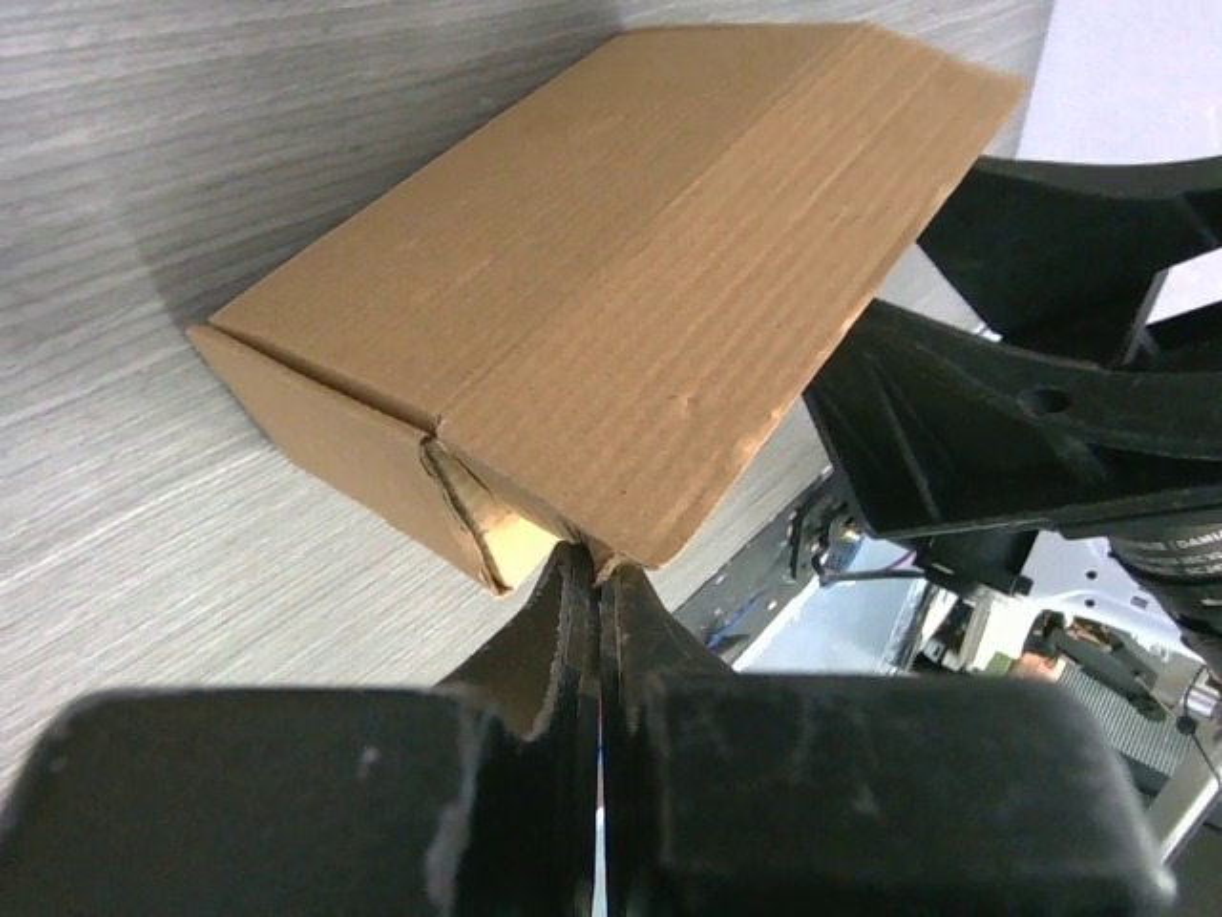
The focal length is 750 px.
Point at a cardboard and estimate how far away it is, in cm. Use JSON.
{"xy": [548, 344], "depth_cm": 15.1}
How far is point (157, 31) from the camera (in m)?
0.162
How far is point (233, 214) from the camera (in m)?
0.188
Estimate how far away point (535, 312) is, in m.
0.157
